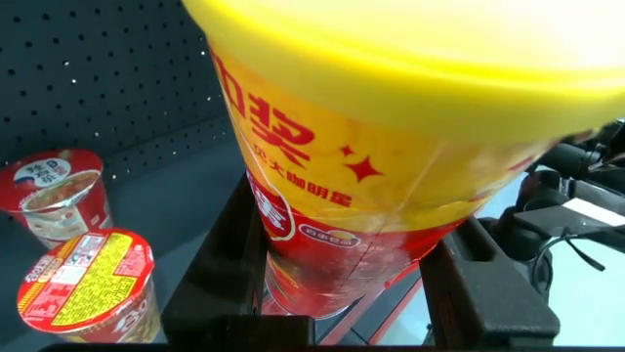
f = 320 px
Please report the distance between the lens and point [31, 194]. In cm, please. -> The distance from the camera to point [31, 194] comes out to 31.0cm.
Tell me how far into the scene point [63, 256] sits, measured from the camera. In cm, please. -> Point [63, 256] is at a depth of 26.2cm.
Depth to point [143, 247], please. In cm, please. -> From the viewpoint of this photo, point [143, 247] is 27.6cm away.
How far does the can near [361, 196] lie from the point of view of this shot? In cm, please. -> The distance from the camera to the can near [361, 196] is 5.4cm.
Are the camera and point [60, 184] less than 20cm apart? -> No.
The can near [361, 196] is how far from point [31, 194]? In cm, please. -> Point [31, 194] and the can near [361, 196] are 38.1cm apart.
